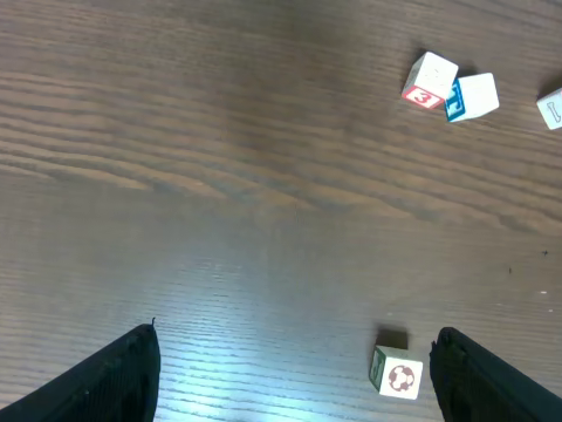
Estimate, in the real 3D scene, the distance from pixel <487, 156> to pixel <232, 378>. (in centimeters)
29.0
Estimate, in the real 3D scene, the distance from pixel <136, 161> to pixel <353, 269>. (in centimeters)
19.7
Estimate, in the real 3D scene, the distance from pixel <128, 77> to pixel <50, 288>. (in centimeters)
17.7
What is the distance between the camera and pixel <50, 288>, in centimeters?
30.1
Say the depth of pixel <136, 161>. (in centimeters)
30.9
